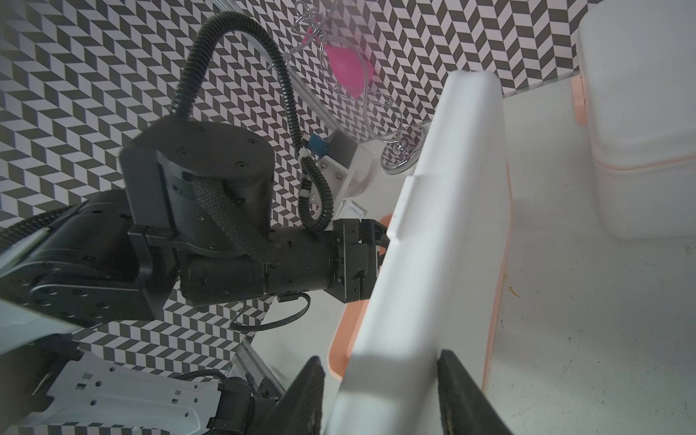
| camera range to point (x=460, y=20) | 18 in |
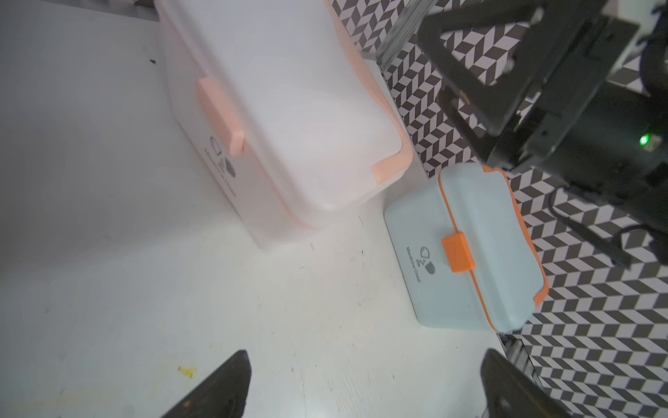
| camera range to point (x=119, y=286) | 8 in |
